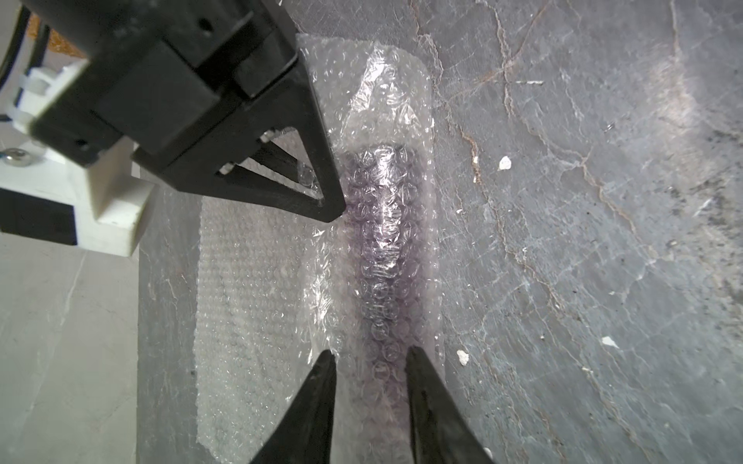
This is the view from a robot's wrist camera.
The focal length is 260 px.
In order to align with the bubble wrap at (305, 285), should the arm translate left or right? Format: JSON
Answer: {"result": "left"}
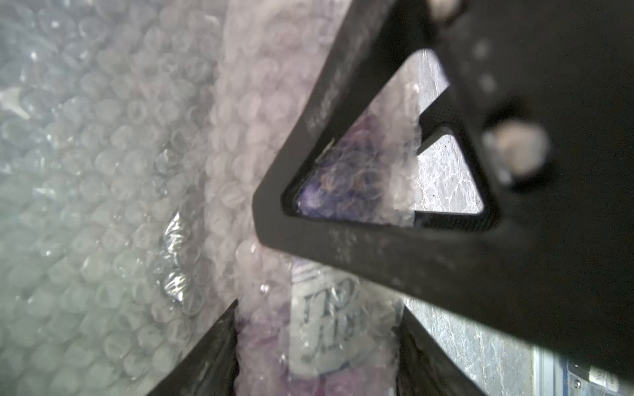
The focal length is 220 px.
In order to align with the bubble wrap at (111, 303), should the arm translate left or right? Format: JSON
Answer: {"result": "left"}
